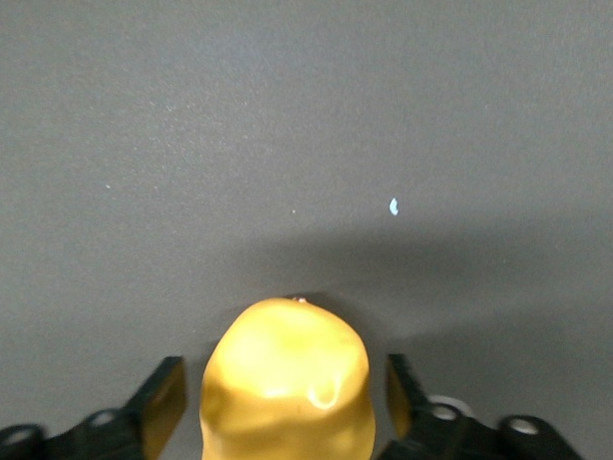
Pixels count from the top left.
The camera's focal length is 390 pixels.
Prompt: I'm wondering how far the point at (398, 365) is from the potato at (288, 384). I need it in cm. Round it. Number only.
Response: 4

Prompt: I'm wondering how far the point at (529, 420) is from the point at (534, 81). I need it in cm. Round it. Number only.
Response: 14

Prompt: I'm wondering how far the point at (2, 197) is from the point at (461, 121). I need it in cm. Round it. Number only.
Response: 20

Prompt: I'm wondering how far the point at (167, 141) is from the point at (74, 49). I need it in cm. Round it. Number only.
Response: 6

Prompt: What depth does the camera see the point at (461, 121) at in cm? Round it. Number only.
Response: 17

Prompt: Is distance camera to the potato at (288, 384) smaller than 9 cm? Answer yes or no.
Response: No

